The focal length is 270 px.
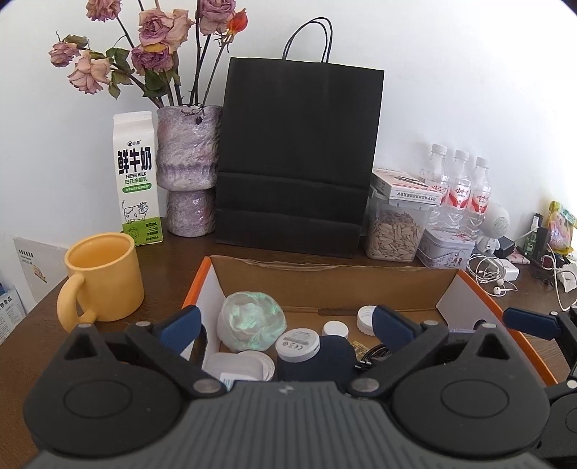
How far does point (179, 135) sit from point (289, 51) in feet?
0.868

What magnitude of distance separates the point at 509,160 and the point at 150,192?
0.798 meters

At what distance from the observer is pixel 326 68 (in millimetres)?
362

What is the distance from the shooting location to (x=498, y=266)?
441 millimetres

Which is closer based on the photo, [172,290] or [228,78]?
[172,290]

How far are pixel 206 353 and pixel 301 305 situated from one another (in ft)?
0.456

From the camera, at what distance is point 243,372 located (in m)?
0.164

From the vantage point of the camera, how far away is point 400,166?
516 mm

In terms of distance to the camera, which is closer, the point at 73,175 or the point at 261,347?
the point at 261,347

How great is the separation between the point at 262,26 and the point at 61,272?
3.147ft

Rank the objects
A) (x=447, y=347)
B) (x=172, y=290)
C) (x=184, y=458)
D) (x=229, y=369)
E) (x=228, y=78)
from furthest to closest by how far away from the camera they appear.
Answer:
1. (x=228, y=78)
2. (x=172, y=290)
3. (x=229, y=369)
4. (x=447, y=347)
5. (x=184, y=458)

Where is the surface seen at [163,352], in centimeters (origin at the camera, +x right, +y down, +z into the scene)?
(-3.8, 3.4, 7.1)

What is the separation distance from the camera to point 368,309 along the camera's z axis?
1.026 feet

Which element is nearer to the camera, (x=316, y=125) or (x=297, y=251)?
(x=316, y=125)

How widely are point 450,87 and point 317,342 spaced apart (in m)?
0.570

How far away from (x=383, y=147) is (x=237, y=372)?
497 millimetres

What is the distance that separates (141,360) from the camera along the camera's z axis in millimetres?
73

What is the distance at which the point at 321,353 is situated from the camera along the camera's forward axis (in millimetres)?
227

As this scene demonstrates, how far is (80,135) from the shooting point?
1.682 feet

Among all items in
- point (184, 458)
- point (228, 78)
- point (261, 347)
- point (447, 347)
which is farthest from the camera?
point (228, 78)

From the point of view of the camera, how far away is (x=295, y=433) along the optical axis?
0.044 metres

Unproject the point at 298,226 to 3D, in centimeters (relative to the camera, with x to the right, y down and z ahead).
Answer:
(2.0, -2.6, 46.2)

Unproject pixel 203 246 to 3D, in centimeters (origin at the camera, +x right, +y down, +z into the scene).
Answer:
(-15.0, 1.0, 46.6)
